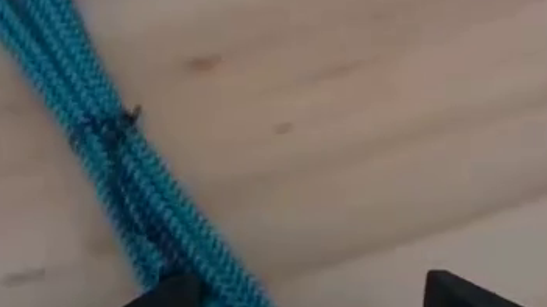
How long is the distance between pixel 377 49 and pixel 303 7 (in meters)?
0.023

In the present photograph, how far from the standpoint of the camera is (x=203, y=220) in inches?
4.59

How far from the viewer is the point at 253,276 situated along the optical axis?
0.119 meters

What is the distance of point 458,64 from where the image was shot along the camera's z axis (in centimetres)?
14.2

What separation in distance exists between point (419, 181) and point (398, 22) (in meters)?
0.045

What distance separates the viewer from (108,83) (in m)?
0.123

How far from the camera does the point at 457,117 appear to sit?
137 millimetres

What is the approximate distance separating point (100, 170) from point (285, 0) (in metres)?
0.068

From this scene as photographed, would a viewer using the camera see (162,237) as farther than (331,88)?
No

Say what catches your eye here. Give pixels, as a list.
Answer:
- small black tie [98,122]

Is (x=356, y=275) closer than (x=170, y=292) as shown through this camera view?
No

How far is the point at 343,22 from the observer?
0.467ft

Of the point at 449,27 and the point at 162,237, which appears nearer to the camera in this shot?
the point at 162,237

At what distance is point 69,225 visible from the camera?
4.72 inches

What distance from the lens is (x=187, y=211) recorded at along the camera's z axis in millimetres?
116

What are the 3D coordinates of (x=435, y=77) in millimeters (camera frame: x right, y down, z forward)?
(44, -20, 140)

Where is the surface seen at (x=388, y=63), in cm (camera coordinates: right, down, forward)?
(3.1, -2.4, 14.0)

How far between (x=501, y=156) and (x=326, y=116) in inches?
1.90
